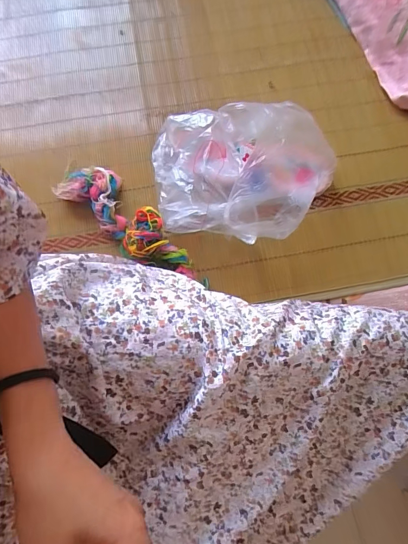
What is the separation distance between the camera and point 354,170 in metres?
0.578

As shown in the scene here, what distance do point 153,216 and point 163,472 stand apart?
329 millimetres

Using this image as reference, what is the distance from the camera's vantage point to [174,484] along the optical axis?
1.421 ft

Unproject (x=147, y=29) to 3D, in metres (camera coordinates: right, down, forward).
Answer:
(-0.102, -0.435, 0.649)

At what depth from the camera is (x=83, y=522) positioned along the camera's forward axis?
204 mm

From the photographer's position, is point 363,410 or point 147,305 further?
point 363,410

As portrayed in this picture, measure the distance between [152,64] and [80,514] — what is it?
0.664 meters

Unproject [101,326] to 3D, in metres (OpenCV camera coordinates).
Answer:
(-0.113, 0.060, 0.400)

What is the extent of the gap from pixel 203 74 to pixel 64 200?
32.8cm

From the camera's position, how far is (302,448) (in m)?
0.434

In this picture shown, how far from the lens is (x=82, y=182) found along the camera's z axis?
54.1 centimetres

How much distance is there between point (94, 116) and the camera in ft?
2.023

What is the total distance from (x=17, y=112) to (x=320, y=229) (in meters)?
0.545

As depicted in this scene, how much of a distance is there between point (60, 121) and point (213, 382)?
509 mm

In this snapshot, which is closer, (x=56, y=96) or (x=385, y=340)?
(x=385, y=340)

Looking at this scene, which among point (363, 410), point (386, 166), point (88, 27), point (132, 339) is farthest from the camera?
point (88, 27)

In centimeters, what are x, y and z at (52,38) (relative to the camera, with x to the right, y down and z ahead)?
(-27.0, -41.6, 64.5)

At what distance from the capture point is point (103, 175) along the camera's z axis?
1.787 feet

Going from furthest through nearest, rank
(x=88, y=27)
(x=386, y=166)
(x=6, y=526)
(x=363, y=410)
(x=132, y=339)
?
(x=88, y=27) → (x=386, y=166) → (x=363, y=410) → (x=132, y=339) → (x=6, y=526)

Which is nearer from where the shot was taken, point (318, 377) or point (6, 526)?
point (6, 526)

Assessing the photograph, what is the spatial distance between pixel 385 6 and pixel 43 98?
589 mm

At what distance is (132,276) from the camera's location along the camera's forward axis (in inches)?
17.43

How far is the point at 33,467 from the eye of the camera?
0.211 meters
